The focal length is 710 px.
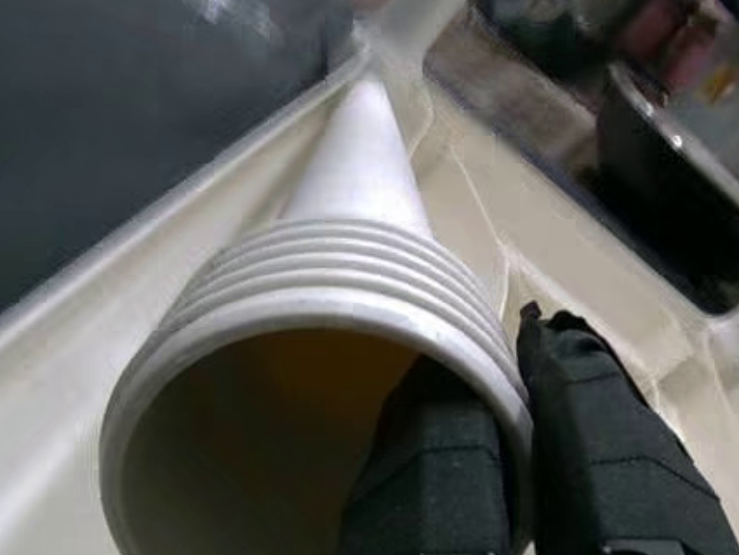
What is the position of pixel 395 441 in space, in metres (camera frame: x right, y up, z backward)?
(0.003, -0.016, -0.068)

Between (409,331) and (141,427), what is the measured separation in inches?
1.26

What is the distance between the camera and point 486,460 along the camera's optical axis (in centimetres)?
6.3

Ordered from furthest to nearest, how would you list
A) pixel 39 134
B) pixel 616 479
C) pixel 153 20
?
pixel 153 20 → pixel 39 134 → pixel 616 479

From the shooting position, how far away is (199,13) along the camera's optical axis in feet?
1.312

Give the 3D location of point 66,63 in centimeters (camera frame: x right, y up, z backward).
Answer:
(-11.7, 8.3, -28.9)

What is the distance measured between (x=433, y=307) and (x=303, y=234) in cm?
1.9

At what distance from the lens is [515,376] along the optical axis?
77mm

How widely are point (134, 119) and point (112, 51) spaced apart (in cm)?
4.8

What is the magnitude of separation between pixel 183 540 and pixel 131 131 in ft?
0.735

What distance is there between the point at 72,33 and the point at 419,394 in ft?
0.950

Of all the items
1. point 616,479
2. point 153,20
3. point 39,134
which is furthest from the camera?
point 153,20

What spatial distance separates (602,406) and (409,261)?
0.089ft

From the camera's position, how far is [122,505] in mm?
77

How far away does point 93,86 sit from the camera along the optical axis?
0.287m

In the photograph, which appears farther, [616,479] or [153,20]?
[153,20]

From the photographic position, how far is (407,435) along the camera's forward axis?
6.7cm

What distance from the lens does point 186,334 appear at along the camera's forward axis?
73 millimetres

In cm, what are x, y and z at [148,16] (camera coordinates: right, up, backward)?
(-10.7, 12.8, -36.1)

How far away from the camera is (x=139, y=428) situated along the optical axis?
0.079 meters

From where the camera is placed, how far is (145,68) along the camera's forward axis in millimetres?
321
